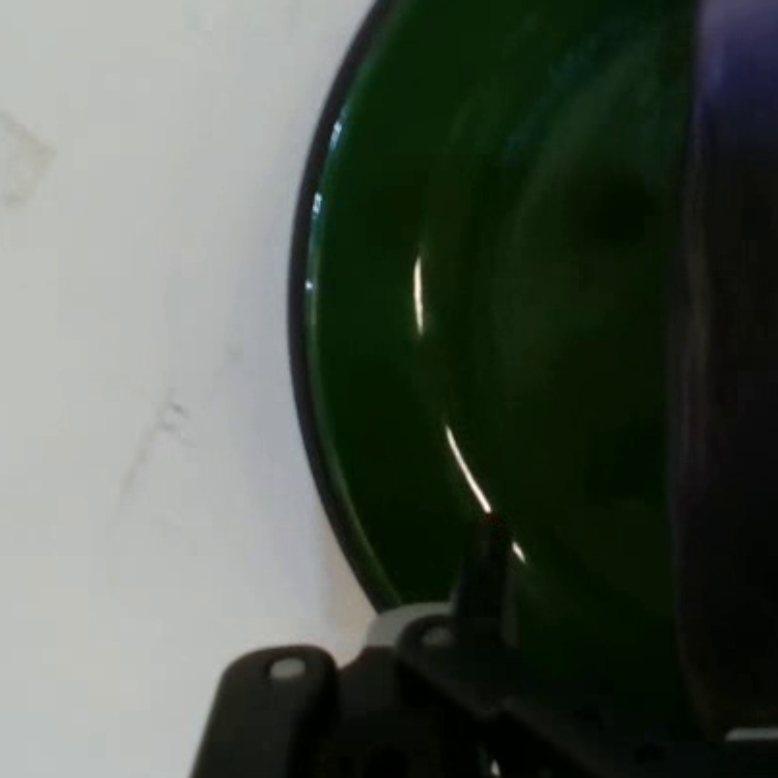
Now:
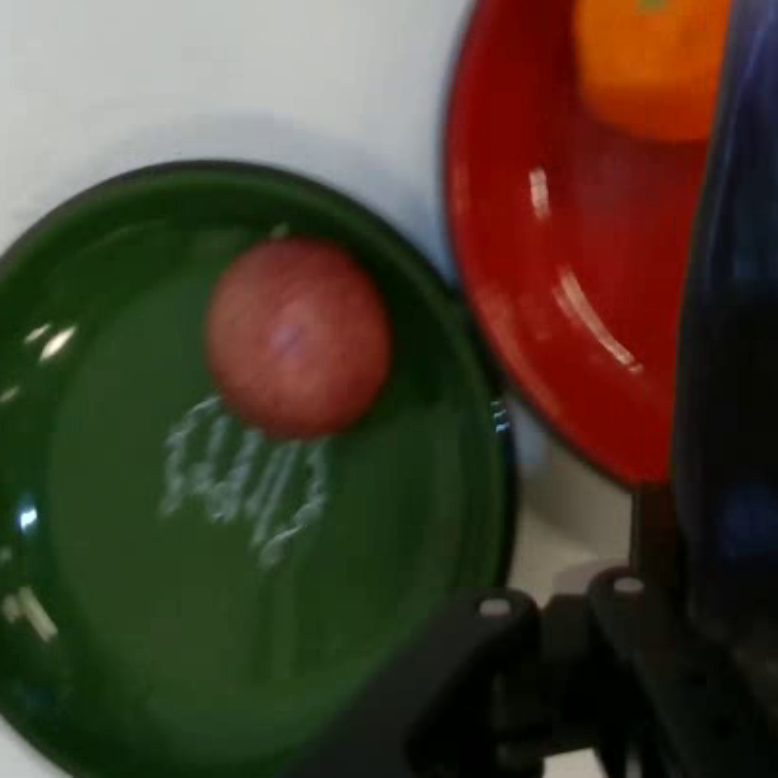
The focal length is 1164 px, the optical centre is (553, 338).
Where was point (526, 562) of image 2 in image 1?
out of view
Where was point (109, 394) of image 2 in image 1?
[660, 89]
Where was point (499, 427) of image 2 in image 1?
out of view
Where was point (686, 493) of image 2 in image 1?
moved
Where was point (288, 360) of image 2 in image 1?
out of view
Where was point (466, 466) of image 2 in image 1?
out of view
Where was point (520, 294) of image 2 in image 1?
out of view
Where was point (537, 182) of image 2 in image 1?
out of view
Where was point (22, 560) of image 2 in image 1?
[433, 304]
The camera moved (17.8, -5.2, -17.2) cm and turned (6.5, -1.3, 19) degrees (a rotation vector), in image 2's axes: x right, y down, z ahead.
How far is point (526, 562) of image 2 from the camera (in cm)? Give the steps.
In image 1: out of view, so can't triangulate
Depth ≈ 40.2 cm
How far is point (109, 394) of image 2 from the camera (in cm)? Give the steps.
In image 1: (660, 89)
Lens distortion: small
Without the rotation = (660, 89) rotated by (-6.5, 1.3, -19) degrees = (620, 197)
Parallax in x = 620 - 109 = 511 px
Pixels from centre = 620 - 553 = 67 px
Depth = (focal length * move right - pixels from centre * move ahead) / parallax = (1164 * 17.8 - 67 * (-17.2)) / 511 = (20719.2 - (-1152.4)) / 511 = 21871.6 / 511 = 42.8 cm
